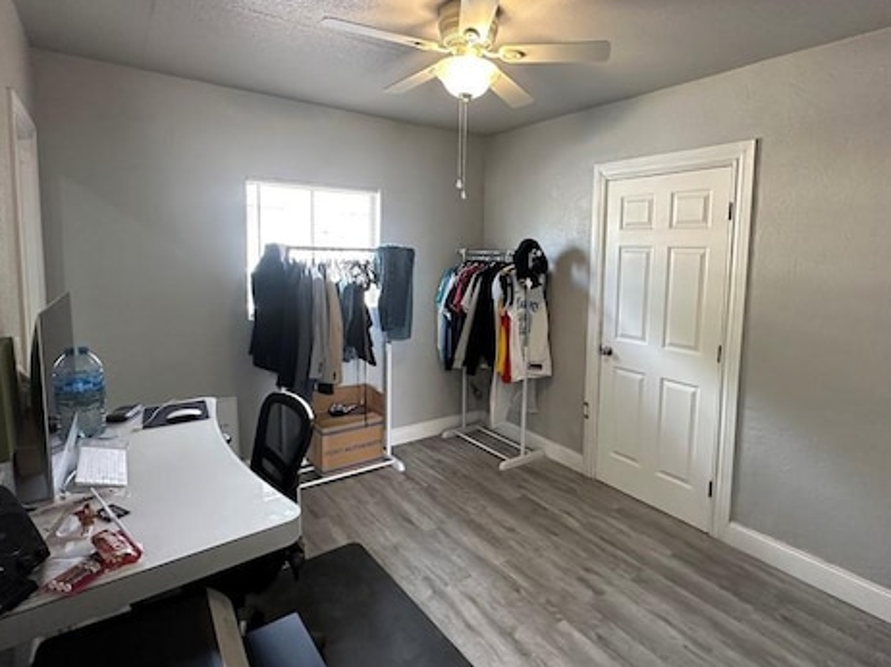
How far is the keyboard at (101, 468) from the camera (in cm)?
164.3
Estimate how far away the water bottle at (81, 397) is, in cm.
191.4
